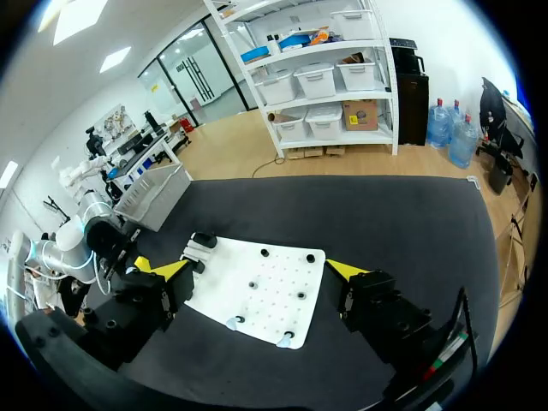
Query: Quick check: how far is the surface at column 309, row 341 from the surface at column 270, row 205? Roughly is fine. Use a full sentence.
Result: From the surface at column 309, row 341 to the surface at column 270, row 205 it is 28 cm.
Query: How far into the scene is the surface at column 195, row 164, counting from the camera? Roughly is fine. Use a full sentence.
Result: From the look of it, the surface at column 195, row 164 is 258 cm from the camera.
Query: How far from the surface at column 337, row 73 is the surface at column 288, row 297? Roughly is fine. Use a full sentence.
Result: The surface at column 288, row 297 and the surface at column 337, row 73 sit about 167 cm from each other.
